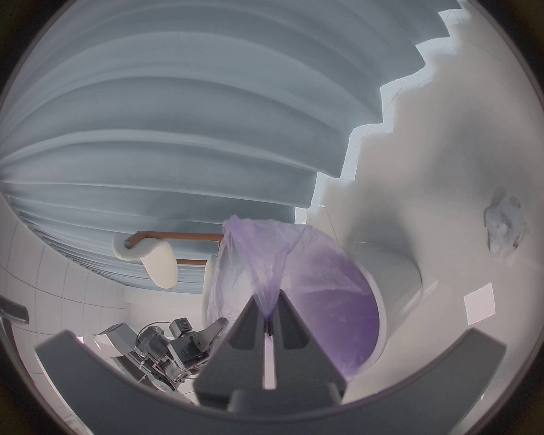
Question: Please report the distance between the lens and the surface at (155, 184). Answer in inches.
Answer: Estimated at 15.8 inches.

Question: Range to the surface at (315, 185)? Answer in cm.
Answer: Maybe 60.9 centimeters.

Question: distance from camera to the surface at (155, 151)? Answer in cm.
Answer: About 37.1 centimeters.

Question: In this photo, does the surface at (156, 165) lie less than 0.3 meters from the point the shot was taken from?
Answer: No.

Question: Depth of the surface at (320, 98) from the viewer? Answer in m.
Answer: About 0.302 meters.

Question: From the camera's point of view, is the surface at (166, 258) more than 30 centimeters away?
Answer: Yes.

